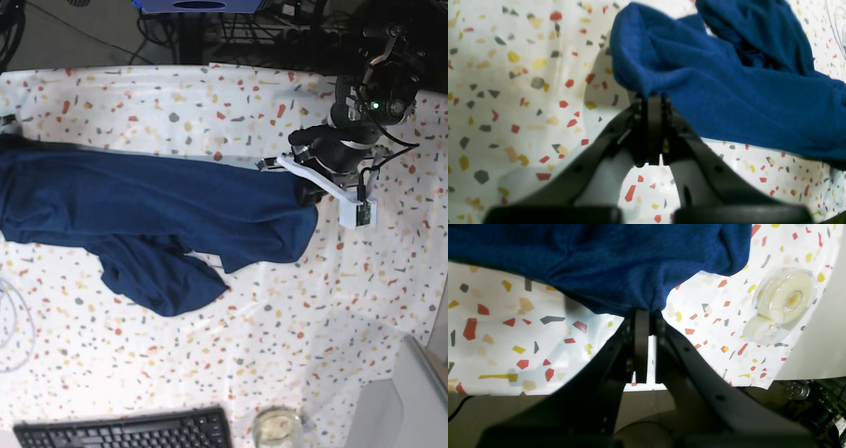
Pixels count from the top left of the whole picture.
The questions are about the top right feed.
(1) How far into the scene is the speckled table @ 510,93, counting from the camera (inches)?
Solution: Roughly 7.1 in from the viewpoint.
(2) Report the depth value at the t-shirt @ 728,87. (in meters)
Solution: Around 0.221 m.
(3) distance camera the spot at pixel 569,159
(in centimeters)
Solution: It's 19.1 cm away.
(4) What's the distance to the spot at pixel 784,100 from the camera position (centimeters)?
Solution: It's roughly 24.7 cm from the lens.
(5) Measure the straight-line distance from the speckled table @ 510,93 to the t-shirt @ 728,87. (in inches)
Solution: approx 10.1 in
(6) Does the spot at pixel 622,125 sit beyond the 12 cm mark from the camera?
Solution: no
